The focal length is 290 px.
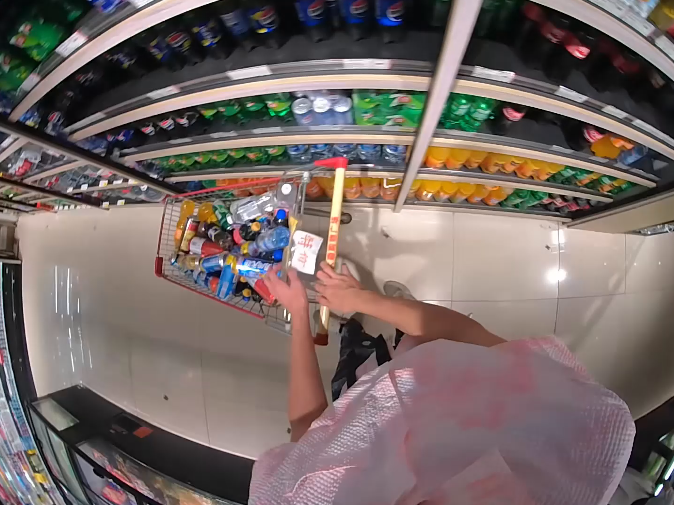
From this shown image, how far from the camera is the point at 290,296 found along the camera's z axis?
0.688 m

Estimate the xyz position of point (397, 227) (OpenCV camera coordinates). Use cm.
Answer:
(35.9, -14.9, 168.3)

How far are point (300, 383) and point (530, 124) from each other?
1.015m

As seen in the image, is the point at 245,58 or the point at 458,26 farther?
the point at 245,58

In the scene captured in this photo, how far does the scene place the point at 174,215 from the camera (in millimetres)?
1186

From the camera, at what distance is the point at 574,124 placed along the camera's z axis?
25.97 inches

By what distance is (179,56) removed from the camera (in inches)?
20.58

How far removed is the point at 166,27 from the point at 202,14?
0.106 meters

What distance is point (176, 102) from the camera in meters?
0.654

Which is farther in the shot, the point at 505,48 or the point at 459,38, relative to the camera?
the point at 505,48

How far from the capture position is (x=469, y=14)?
0.818ft

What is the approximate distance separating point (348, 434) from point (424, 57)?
728 mm

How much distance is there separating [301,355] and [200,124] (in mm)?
806

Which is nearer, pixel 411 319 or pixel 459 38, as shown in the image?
pixel 459 38

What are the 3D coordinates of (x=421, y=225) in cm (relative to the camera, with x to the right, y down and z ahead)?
(49.6, -15.5, 164.2)

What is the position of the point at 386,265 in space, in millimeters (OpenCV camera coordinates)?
(282, 76, 1654)

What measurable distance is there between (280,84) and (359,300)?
0.516m

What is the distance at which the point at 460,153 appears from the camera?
39.03 inches

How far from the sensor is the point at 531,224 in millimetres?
1522

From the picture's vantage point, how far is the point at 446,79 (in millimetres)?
408

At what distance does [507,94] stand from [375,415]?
65.2 centimetres
